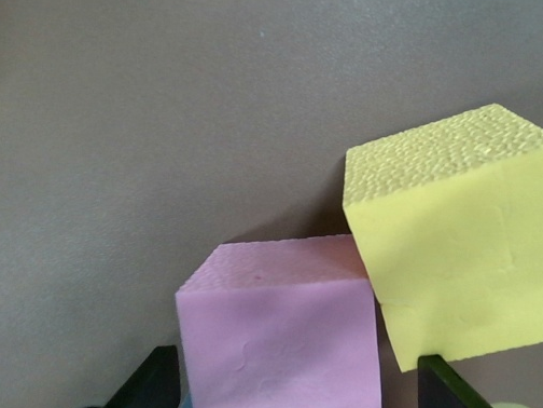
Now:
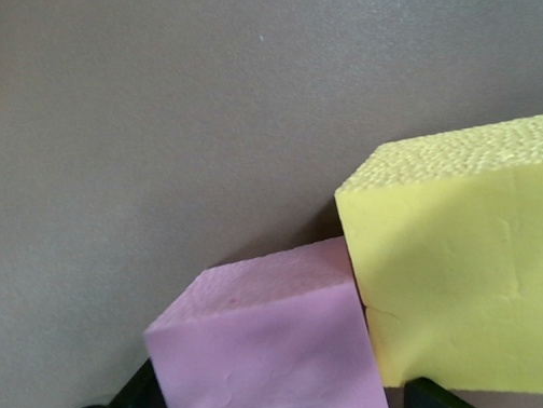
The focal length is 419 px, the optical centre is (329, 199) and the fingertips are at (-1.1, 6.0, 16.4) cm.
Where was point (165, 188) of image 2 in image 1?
[163, 169]
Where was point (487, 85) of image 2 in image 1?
[469, 92]
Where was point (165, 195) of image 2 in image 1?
[163, 176]
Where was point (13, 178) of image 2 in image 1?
[18, 151]
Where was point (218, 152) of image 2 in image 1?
[215, 139]
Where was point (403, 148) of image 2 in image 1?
[374, 151]
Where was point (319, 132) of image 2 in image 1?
[311, 125]
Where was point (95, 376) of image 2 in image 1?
[87, 344]
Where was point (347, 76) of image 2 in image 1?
[340, 74]
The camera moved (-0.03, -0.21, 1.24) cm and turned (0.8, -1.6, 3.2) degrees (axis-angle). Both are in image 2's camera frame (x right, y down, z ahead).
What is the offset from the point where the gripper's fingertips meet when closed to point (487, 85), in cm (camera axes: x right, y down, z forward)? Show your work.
Same point in image 1: (469, 92)
Lens distortion: small, but the parallax is too slight for a reliable depth
Depth ~ 16.1 cm
Right of the camera = (x - centre x) * depth / focal length = (487 - 329) * 16.1 / 419 = 6.1 cm
Down from the camera = (y - centre y) * depth / focal length = (85 - 199) * 16.1 / 419 = -4.4 cm
Offset = (right, down, depth) - fingertips = (6.1, -4.4, 16.1) - (-1.1, 6.0, 16.4) = (7.2, -10.4, -0.3) cm
Between the fingers? no
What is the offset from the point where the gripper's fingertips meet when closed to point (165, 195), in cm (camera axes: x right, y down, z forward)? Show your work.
Same point in image 1: (163, 176)
Lens distortion: small
Corrected for the turn = (163, 176) rotated by (-0.8, 1.6, -3.2) degrees = (176, 191)
Parallax in x = 176 - 165 = 11 px
Pixels from centre = 176 - 329 = -153 px
Depth = (focal length * move right - pixels from centre * move ahead) / parallax = (419 * (-0.03) - (-153) * 1.24) / 11 = (-12.57 - (-189.72)) / 11 = 177.15 / 11 = 16.1 cm
Right of the camera = (x - centre x) * depth / focal length = (165 - 329) * 16.1 / 419 = -6.3 cm
Down from the camera = (y - centre y) * depth / focal length = (195 - 199) * 16.1 / 419 = -0.2 cm
Offset = (right, down, depth) - fingertips = (-6.3, -0.2, 16.1) - (-1.1, 6.0, 16.4) = (-5.2, -6.2, -0.3) cm
Between the fingers? no
